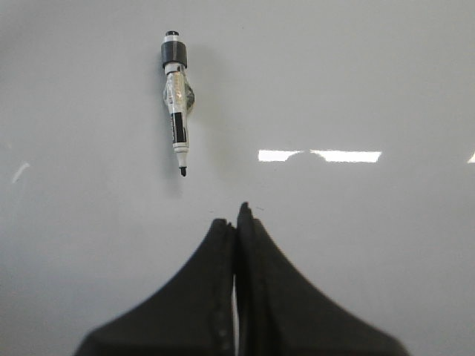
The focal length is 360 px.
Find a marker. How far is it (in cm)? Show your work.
Location: (177, 100)
Edges: (167, 31), (188, 148)
Size in pixels = √((188 − 167)² + (148 − 31)²) = 119 px
True size ≈ 11.3 cm
Distance from the camera = focal length × true size / size in pixels = 360 × 11.3 / 119 = 34.2 cm
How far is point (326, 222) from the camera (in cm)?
35.8
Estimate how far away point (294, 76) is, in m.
0.38
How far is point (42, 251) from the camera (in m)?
0.36
